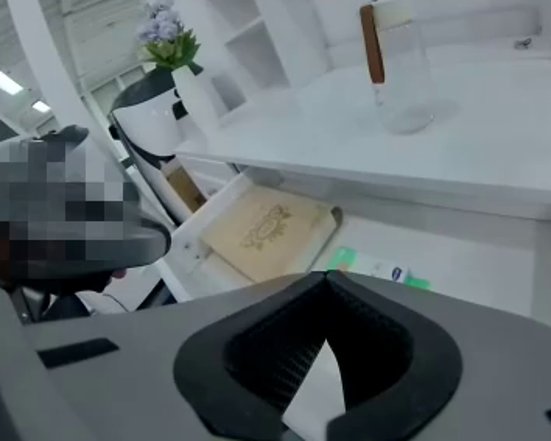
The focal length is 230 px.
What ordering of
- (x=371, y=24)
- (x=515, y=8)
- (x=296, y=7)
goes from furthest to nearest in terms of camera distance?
1. (x=296, y=7)
2. (x=515, y=8)
3. (x=371, y=24)

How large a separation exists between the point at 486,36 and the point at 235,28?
86.6cm

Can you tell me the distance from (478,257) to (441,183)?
13.1 cm

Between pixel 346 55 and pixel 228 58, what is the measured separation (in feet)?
1.496

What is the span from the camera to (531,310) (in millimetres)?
154

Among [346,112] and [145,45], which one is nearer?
[346,112]

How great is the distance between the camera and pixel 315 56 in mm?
666

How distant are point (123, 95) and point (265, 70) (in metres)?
0.711

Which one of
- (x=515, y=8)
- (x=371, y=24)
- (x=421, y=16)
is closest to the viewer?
(x=371, y=24)

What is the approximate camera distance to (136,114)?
1.000 m

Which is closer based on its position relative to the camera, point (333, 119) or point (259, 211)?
point (333, 119)

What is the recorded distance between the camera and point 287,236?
35.0cm

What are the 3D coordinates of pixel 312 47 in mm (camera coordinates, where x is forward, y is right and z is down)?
(645, 100, -576)

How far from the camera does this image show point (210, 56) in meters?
1.190

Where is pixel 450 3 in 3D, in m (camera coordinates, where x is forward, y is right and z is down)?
(0.327, 0.440, -0.551)

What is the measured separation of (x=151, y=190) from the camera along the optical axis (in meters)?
1.407

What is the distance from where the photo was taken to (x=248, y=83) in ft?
2.735

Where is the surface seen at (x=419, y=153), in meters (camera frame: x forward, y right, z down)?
(0.208, 0.149, -0.065)

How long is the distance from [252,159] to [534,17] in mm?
758

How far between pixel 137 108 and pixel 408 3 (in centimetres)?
118.2

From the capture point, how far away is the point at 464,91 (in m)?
0.239

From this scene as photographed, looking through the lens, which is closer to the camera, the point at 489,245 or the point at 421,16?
the point at 489,245

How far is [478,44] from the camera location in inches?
13.06
